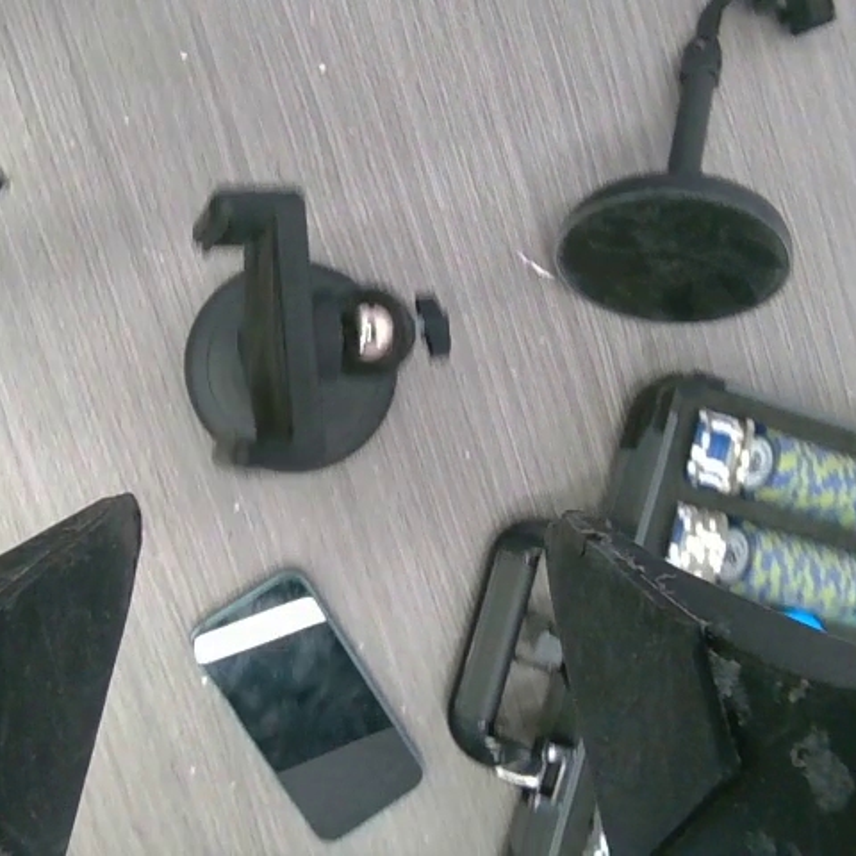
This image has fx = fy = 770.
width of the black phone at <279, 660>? Approximately 7.0 cm.
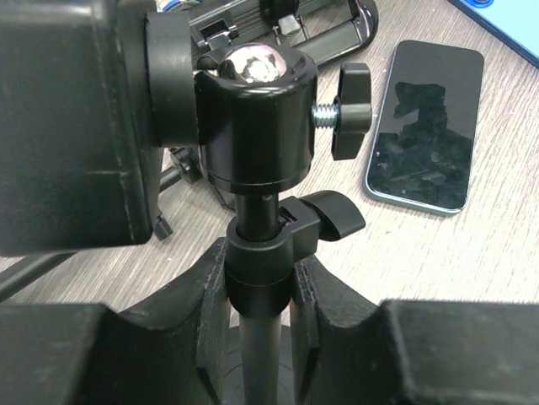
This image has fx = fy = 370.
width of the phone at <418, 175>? Approximately 7.0 cm.
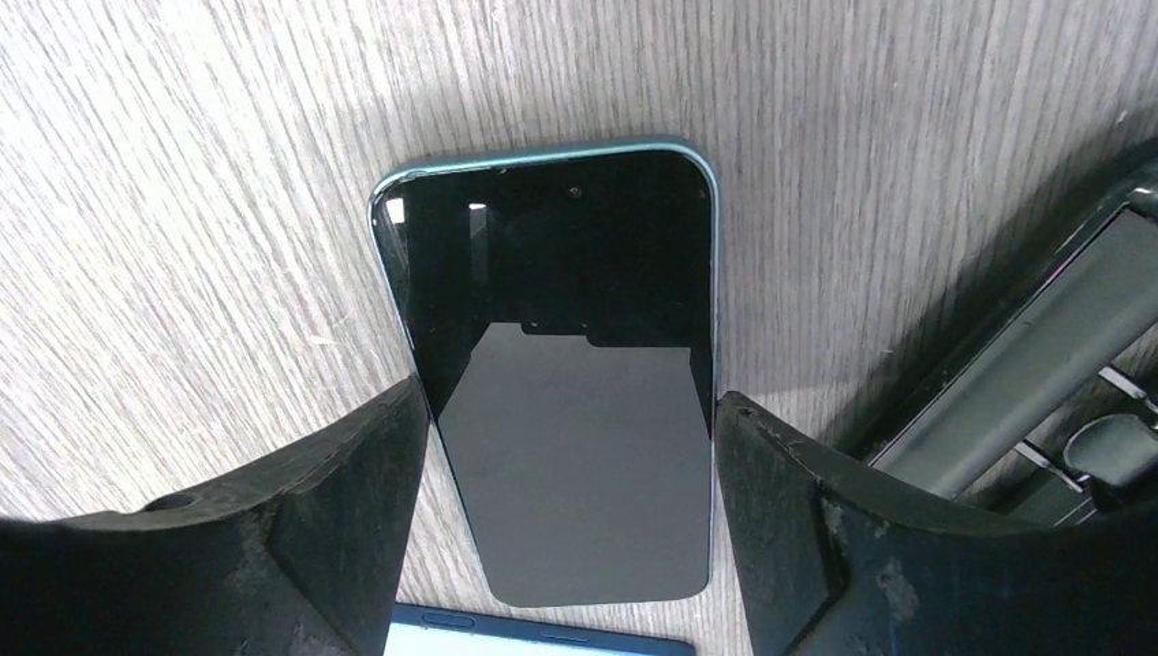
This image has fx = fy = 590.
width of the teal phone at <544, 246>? Approximately 6.9 cm.
